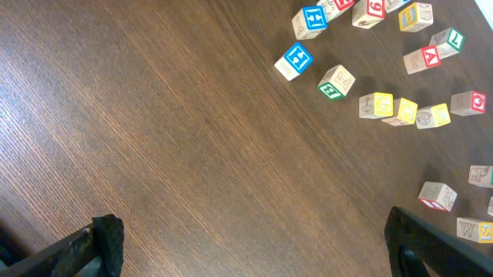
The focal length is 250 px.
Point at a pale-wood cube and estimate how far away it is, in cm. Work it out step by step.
Position in the image: (372, 12)
Edge pixels: (353, 14), (384, 14)
Span in pixels = 384 - 353 = 31 px
Real span ≈ 4.1 cm
Distance from the camera = focal length × real span / span in pixels = 250 × 4.1 / 31 = 33.1 cm
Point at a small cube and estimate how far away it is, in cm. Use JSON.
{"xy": [417, 15], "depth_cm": 36.4}
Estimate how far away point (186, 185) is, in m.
0.291
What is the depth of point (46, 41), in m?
0.262
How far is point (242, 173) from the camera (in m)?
0.309
